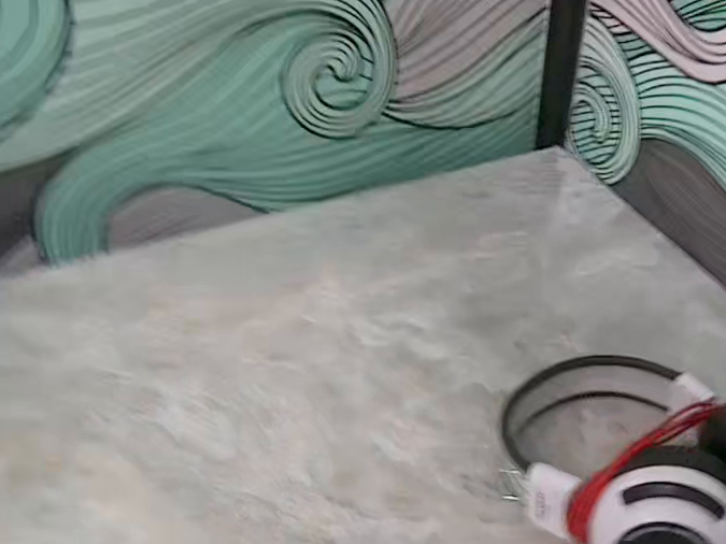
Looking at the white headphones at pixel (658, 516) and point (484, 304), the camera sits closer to the white headphones at pixel (658, 516).
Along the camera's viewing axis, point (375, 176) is 85.6 cm out.
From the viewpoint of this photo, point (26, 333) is 64.2 cm away.
